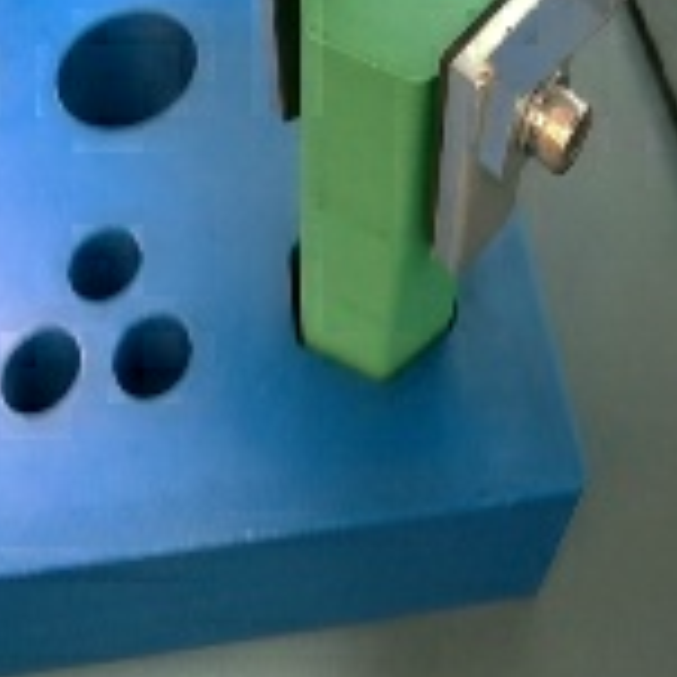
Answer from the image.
Would you say pixel column 360, row 172 or pixel column 226, row 257 is farther from the camera? Answer in a sentence.
The farther one is pixel column 226, row 257.
For this image, determine the depth of pixel column 428, row 598. Tell me briefly.
Maybe 18.7 centimeters.
Going by depth from the camera, is pixel column 432, row 221 the nearer one relative to pixel column 392, row 414?
Yes.
Who's farther from the camera here, pixel column 670, row 320 or pixel column 257, row 302? Answer in a sentence.
I think pixel column 670, row 320.
